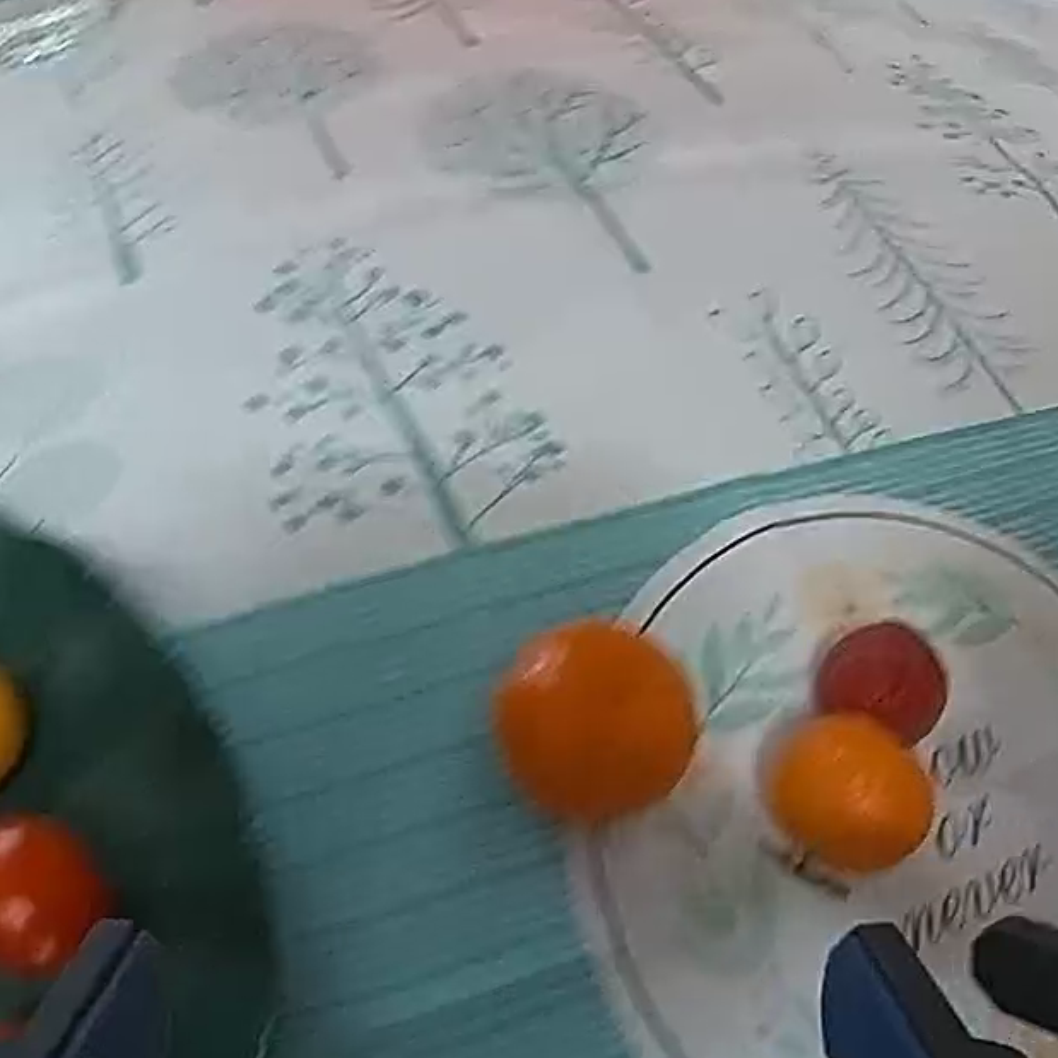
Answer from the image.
Suppose the picture is shown in a mirror. Does the white floral plate near (703,930) then appear on the right?
no
Which way should the camera pan to bring the white floral plate near (703,930) to the middle of the frame: left or right?
right
